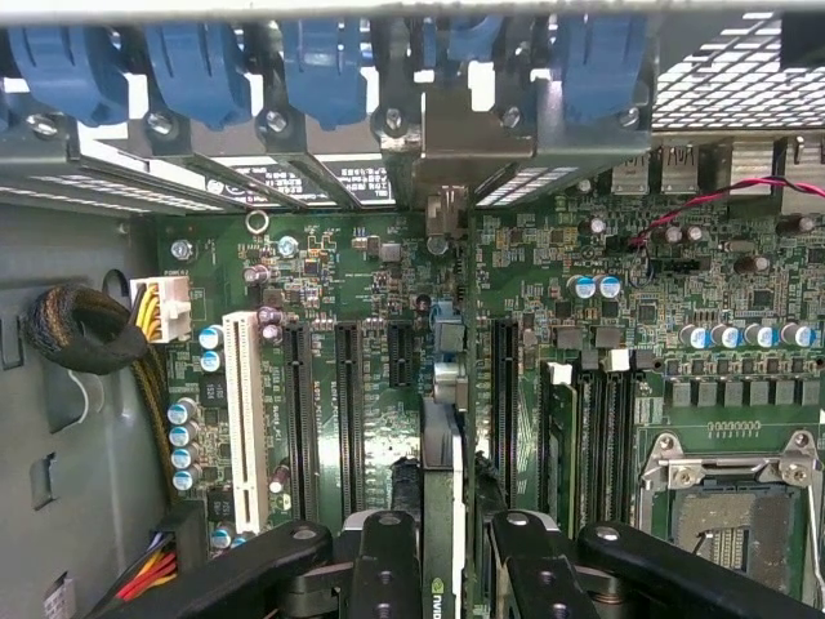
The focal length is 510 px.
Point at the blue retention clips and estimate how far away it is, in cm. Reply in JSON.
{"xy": [194, 65], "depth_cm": 7.3}
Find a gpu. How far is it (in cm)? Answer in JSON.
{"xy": [441, 517], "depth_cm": 13.7}
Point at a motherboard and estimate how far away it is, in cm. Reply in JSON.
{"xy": [386, 324], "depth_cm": 20.1}
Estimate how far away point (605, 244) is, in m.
0.197
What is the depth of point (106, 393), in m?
0.174
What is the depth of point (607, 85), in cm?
7.7
